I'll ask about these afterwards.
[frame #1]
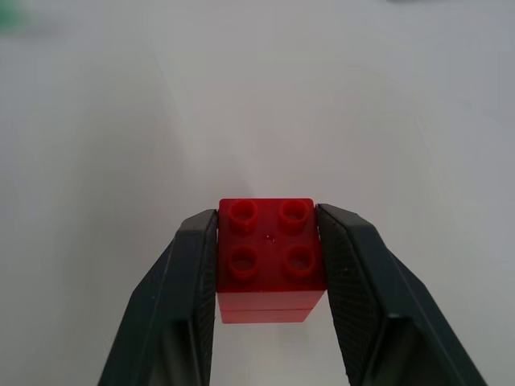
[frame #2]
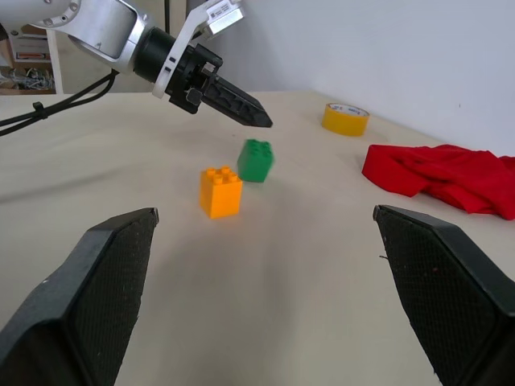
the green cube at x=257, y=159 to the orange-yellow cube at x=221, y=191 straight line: 5.9cm
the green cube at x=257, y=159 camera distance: 33.6cm
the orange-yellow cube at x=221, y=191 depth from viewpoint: 30.0cm
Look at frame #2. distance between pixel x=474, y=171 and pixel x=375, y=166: 12.5cm
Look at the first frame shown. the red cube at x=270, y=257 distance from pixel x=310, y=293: 1.4cm
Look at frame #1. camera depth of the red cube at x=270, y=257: 8.8cm
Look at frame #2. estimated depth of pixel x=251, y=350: 19.2cm
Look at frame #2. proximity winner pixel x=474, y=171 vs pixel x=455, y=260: pixel x=455, y=260
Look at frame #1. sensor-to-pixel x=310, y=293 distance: 8.6cm
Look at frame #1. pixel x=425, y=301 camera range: 5.9cm
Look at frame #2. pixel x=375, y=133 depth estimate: 64.9cm
